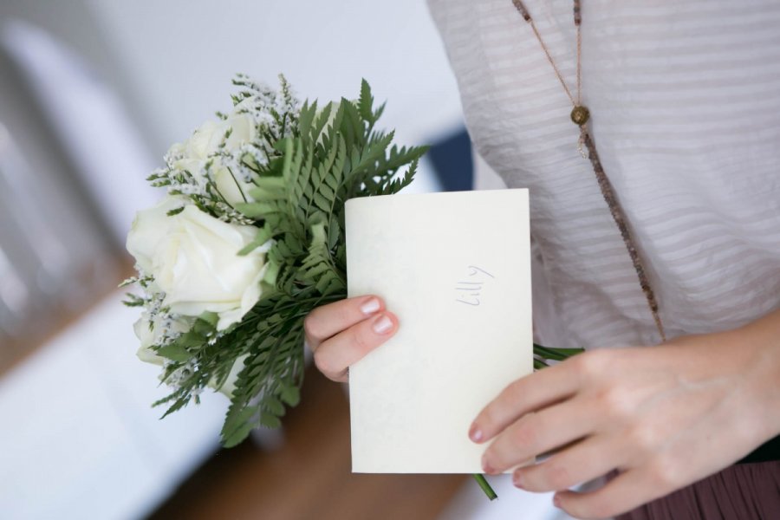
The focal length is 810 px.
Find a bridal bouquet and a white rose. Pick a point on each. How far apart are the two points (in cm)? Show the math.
Bridal bouquet: at (256, 245), depth ≈ 44.8 cm
White rose: at (198, 261), depth ≈ 44.3 cm
Difference across the image ≈ 3.3 cm
Depth difference = 44.8 - 44.3 = 0.5 cm
Straight-line distance = √(difference across the image² + depth difference²) = √(3.3² + 0.5²) = 3.3 cm
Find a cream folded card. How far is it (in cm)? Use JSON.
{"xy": [439, 322], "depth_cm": 48.4}
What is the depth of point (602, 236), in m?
0.609
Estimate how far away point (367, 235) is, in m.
0.485
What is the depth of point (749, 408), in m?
0.458
